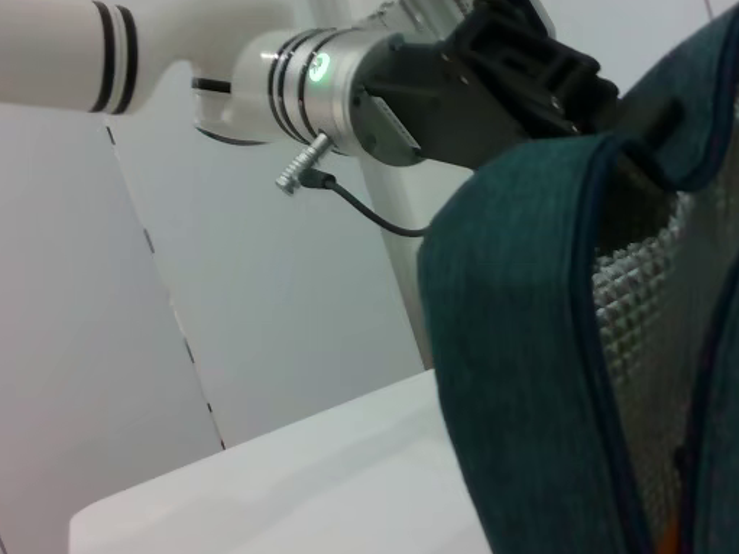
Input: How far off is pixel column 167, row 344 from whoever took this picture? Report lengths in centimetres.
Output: 149.2
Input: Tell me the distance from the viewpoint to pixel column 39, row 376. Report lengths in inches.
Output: 56.8
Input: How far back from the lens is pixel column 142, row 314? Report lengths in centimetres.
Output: 148.1
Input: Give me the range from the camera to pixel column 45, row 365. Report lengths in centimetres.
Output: 144.6
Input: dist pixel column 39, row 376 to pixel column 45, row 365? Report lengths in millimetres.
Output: 20
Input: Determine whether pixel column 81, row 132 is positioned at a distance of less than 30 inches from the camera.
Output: No
